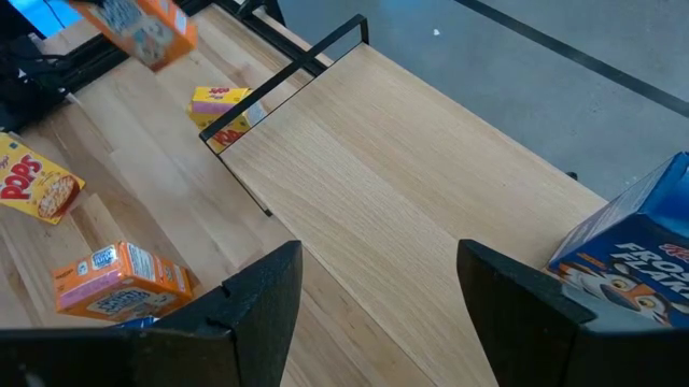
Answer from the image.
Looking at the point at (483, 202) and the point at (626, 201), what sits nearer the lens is the point at (626, 201).
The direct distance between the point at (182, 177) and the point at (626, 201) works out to 51.2 cm.
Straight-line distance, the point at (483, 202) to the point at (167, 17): 39.1 cm.
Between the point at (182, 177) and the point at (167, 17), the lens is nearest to the point at (167, 17).
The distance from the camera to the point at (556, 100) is 152.9 cm.
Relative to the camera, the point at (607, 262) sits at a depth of 18.8 cm.
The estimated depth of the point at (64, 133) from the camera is 57.3 cm.
